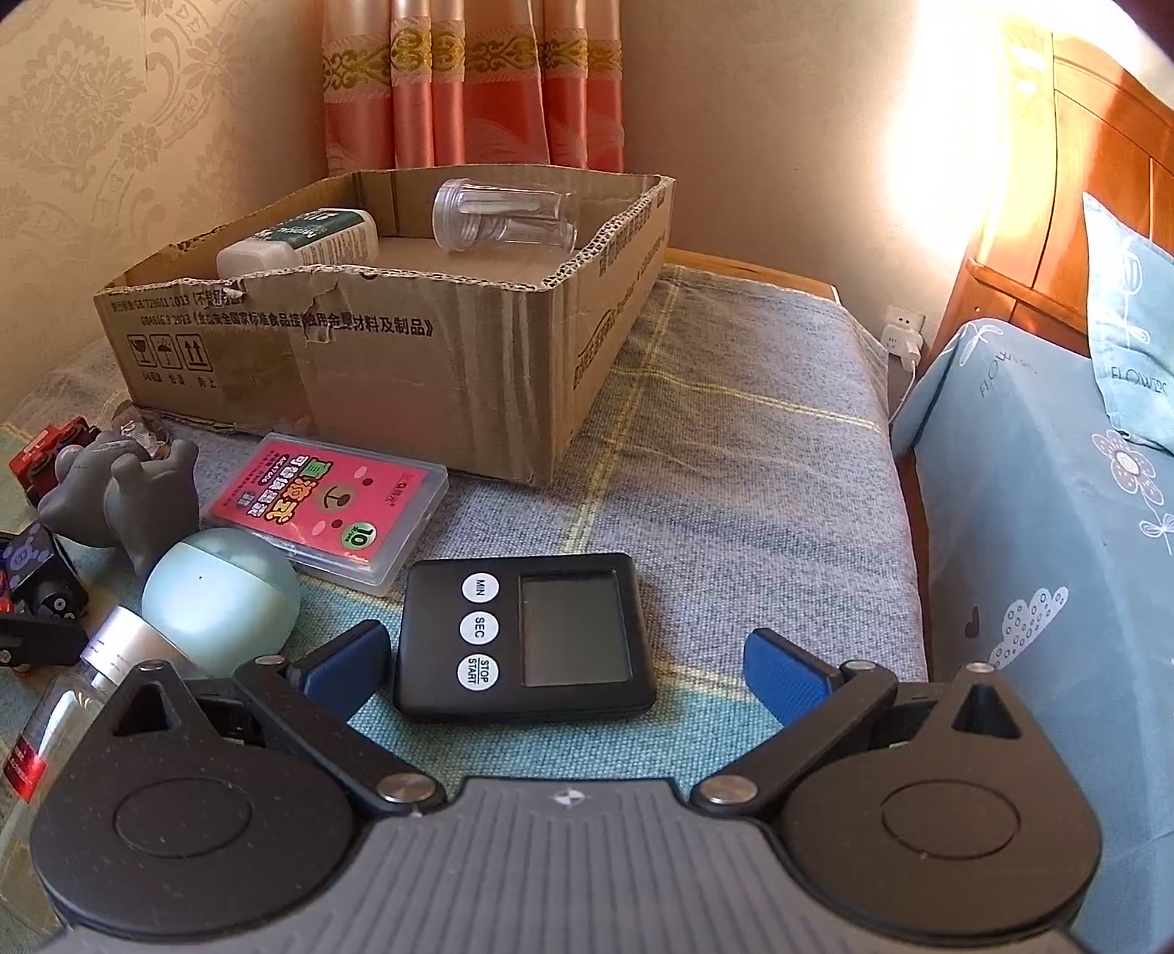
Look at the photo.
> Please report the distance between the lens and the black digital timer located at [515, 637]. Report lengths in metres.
0.146 m
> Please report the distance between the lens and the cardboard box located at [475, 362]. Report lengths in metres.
0.159 m
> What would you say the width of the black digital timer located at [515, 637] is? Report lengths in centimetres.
6.8 cm
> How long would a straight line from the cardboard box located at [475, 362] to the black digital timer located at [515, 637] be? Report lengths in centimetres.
8.1 cm
